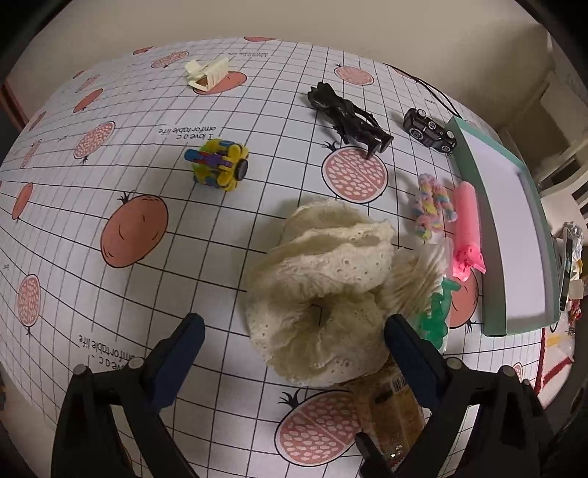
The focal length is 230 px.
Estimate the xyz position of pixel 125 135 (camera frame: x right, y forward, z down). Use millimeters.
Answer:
(-195, 181, -137)

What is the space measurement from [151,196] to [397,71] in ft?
1.501

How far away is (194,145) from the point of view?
7.20 inches

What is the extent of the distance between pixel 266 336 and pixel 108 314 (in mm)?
129

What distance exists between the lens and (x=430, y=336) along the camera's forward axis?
4.85 inches

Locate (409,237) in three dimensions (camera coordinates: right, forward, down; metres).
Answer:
(0.101, 0.179, -0.014)

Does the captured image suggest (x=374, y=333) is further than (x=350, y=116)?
No

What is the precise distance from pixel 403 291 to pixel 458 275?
90 millimetres

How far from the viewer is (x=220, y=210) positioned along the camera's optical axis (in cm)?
16.5

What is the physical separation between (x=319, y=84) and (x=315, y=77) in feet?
0.265

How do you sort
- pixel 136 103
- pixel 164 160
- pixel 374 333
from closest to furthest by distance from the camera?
pixel 374 333 → pixel 164 160 → pixel 136 103

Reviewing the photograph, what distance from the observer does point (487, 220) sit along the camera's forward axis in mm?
176

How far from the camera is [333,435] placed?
123 mm

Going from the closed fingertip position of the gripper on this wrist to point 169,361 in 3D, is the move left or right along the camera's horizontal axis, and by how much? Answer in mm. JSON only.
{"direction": "left", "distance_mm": 45}

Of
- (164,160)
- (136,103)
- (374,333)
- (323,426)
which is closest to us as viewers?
(374,333)

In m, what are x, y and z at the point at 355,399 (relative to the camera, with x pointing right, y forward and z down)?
(0.043, 0.131, 0.102)

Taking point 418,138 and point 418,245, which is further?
point 418,138

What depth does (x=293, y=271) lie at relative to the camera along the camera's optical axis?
108mm

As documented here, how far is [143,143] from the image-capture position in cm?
17.9

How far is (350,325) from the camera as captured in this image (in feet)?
0.351

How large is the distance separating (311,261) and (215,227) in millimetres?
91

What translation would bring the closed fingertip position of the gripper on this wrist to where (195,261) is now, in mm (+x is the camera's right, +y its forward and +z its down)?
(-70, 21, -29)

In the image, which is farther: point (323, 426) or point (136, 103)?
point (136, 103)

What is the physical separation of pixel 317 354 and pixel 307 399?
2.14 inches

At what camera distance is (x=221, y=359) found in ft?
0.438

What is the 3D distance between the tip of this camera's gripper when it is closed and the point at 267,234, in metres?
0.062

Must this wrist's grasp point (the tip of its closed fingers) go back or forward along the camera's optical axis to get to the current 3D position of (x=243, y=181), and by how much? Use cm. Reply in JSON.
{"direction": "forward", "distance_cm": 4.5}
